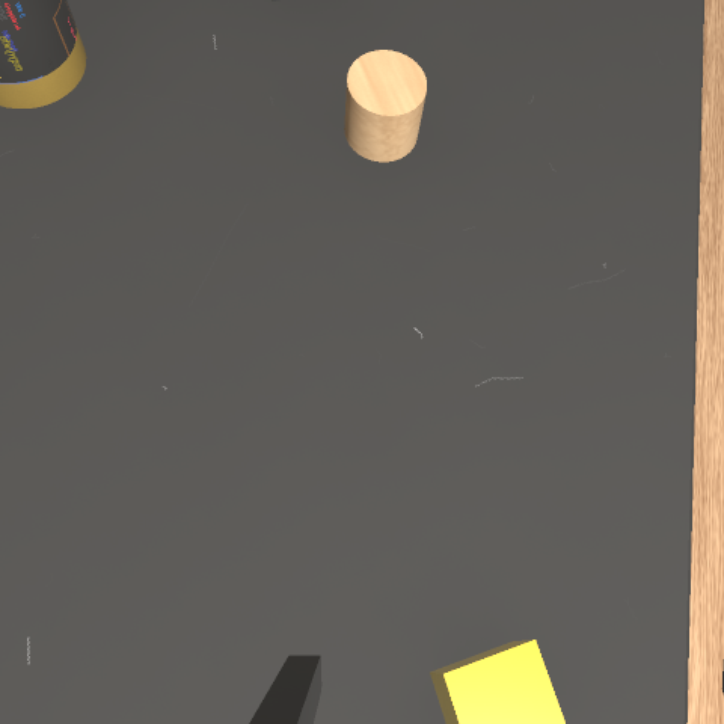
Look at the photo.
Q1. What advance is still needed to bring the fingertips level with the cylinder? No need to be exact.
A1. about 166mm

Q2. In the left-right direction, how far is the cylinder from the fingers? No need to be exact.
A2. left: 36mm

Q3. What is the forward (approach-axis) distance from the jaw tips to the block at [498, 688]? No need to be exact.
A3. about 80mm

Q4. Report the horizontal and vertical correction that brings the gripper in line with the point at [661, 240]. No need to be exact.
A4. right: 79mm / up: 91mm

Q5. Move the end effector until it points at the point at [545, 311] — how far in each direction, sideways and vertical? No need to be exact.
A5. right: 27mm / up: 62mm

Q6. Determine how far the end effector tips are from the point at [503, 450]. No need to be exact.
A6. about 145mm

